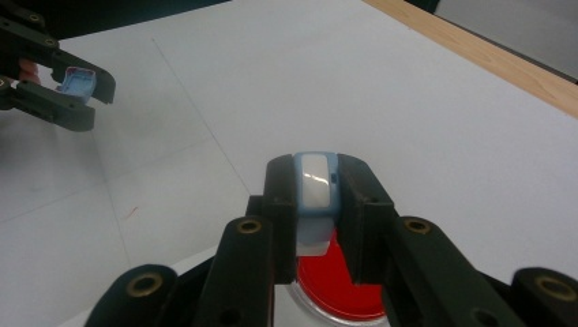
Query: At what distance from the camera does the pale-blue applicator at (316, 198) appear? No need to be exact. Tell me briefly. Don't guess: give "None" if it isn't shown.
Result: Roughly 9 cm.
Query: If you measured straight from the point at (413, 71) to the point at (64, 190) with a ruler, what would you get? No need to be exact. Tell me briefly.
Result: Looks like 35 cm.
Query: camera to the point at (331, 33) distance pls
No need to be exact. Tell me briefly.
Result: Somewhere near 38 cm.
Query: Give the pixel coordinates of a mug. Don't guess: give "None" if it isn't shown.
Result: None
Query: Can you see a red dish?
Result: Yes
